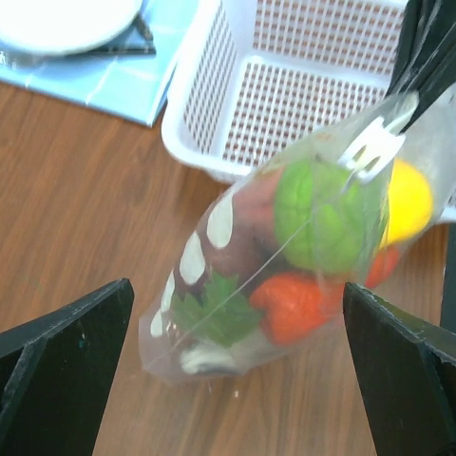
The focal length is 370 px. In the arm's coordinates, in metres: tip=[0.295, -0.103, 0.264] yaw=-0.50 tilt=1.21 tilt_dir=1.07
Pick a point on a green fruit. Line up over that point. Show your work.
Green fruit: pixel (328, 227)
Where the gripper would land: (240, 320)
Offset right in the picture ≈ 0.042 m
Offset up in the picture ≈ 0.034 m
Picture right, in the arm's axes = (cos(yaw), sin(yaw)) = (cos(-0.50), sin(-0.50)) = (0.878, -0.479)
Picture up, in the arm's axes = (-sin(yaw), cos(yaw)) = (0.479, 0.878)
Move = offset right * picture right + offset up * picture up = 0.042 * (0.878, -0.479) + 0.034 * (0.479, 0.878) = (0.053, 0.010) m
New position = tip + move = (0.295, -0.103) + (0.053, 0.010) = (0.348, -0.093) m
Distance to move = sqrt(0.053^2 + 0.010^2) = 0.054 m
Lined up to begin with (within 0.02 m)? 0.054 >= 0.02, so no
